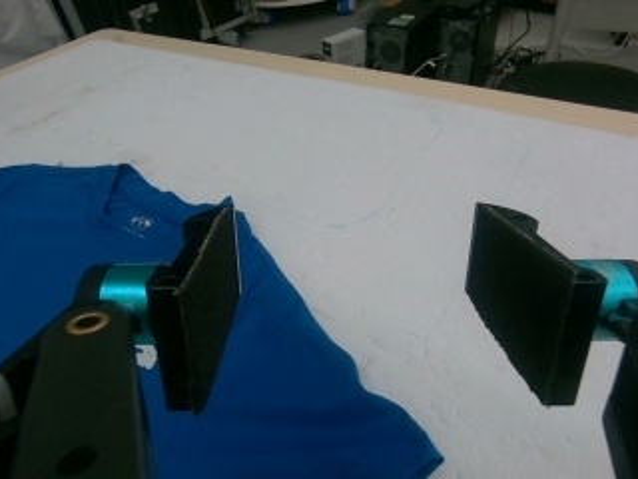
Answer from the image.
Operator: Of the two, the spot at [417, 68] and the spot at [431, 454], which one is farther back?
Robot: spot at [417, 68]
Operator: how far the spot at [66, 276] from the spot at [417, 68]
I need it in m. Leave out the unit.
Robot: 1.598
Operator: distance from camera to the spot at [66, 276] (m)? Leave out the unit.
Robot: 0.286
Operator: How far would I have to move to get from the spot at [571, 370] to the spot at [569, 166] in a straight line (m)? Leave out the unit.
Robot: 0.296
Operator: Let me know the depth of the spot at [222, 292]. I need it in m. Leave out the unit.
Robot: 0.093
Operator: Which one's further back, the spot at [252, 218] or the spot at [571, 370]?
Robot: spot at [252, 218]
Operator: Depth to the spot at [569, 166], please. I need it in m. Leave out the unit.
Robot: 0.326
